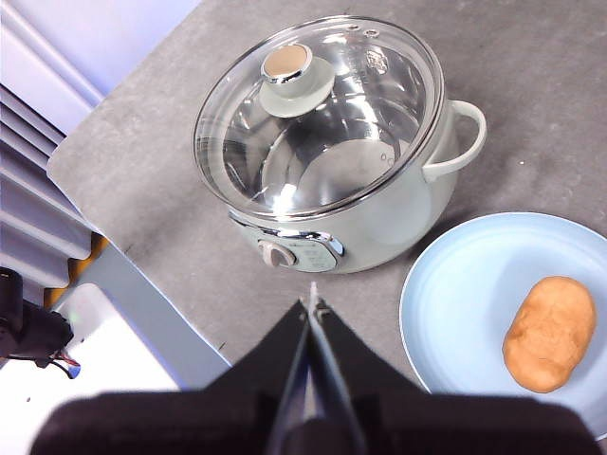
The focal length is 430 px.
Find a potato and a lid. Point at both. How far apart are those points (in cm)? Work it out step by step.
Potato: at (546, 340), depth ≈ 31.5 cm
Lid: at (285, 144), depth ≈ 50.7 cm
Gap across the image ≈ 27.2 cm
Depth gap = 50.7 - 31.5 = 19.2 cm
Distance = sqrt(gap across the image^2 + depth gap^2) = sqrt(27.2^2 + 19.2^2) = 33.3 cm
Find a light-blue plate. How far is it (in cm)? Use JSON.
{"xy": [467, 288], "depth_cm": 40.2}
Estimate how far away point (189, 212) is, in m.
0.58
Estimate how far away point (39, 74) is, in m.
1.21
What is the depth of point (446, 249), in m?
0.42
